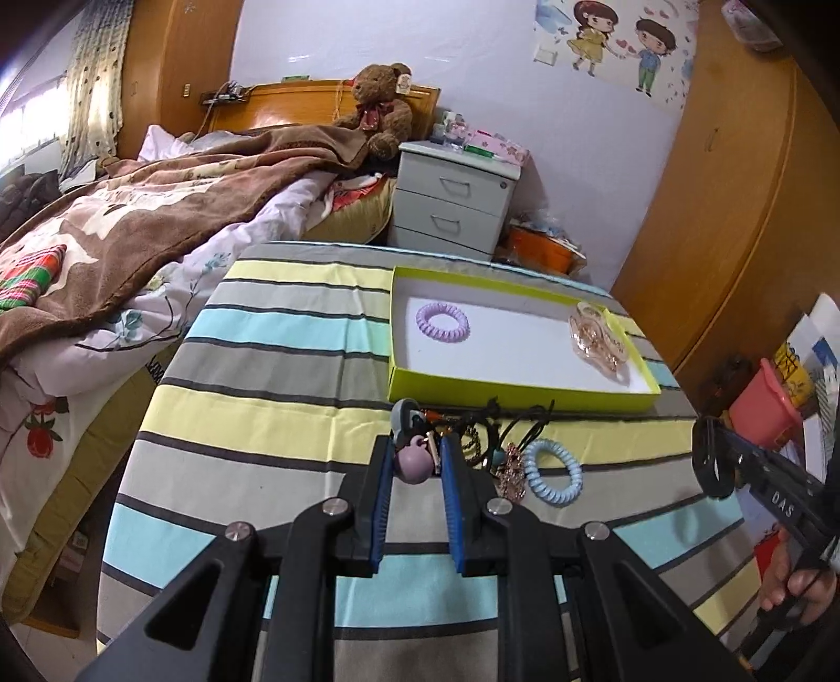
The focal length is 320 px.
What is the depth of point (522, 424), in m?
0.247
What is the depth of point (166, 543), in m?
0.124
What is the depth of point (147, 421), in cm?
17.5
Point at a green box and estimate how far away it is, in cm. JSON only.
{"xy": [430, 389], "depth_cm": 22.8}
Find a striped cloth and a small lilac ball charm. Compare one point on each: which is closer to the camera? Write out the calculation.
Striped cloth: at (269, 403), depth ≈ 21.5 cm
Small lilac ball charm: at (415, 465), depth ≈ 12.0 cm
Depths: 12.0 < 21.5
Closer: small lilac ball charm
